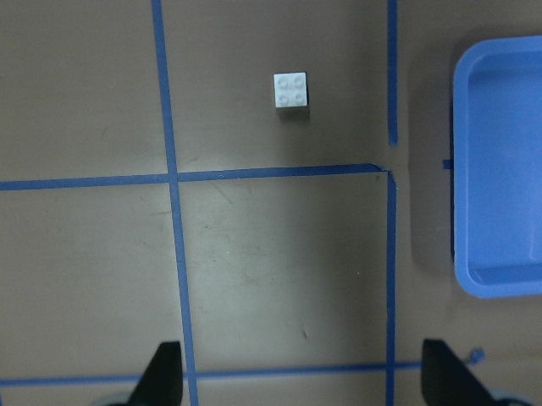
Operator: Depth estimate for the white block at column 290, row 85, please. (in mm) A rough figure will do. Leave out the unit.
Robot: 380
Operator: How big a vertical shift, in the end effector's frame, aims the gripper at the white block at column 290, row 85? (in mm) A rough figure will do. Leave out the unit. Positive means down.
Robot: -149
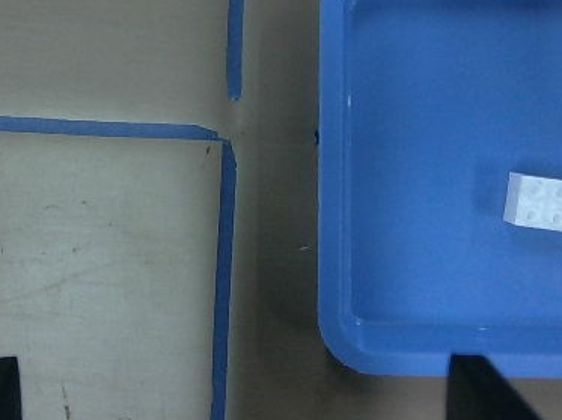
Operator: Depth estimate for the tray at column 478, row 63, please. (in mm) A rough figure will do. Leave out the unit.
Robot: 457
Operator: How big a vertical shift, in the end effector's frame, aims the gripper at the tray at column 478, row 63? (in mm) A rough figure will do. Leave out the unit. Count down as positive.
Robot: -58
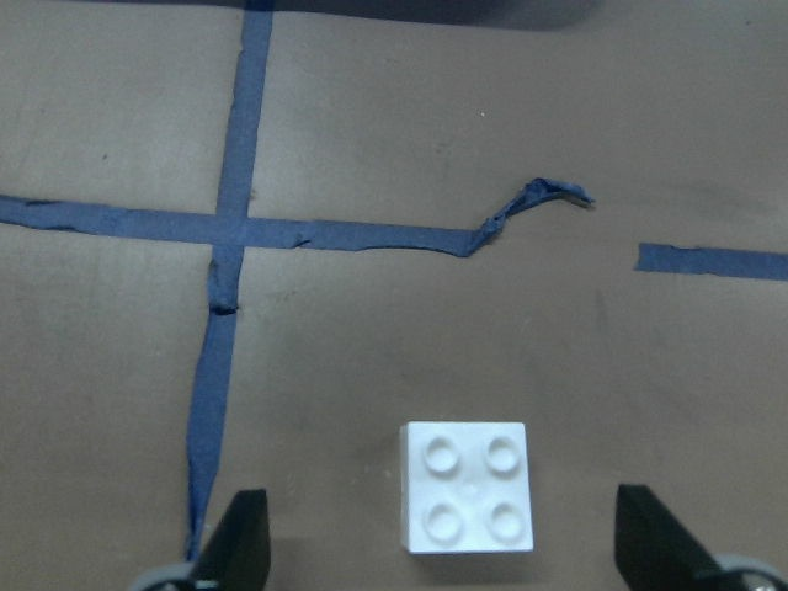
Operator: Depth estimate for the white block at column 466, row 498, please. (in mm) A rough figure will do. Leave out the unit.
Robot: 147
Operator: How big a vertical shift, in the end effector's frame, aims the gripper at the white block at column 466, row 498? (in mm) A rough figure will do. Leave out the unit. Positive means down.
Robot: -8
